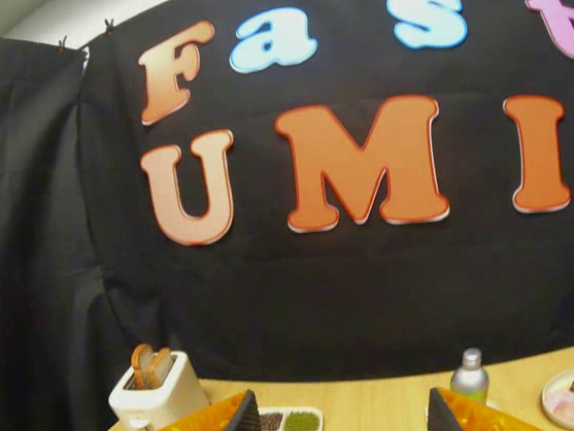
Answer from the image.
the spot at pixel 204,301 z distance from camera: 90 cm
lens-to-spot at pixel 300,203 distance: 77 cm
the small silver bottle seen at 469,376 z distance from camera: 38 cm
distance camera to the spot at pixel 444,219: 67 cm
